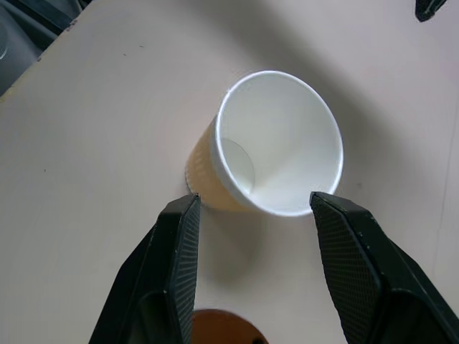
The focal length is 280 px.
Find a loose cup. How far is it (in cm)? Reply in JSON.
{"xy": [276, 144], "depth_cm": 18.8}
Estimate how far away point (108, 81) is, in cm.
19.0
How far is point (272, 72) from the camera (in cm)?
14.0
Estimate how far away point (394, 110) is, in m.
0.310
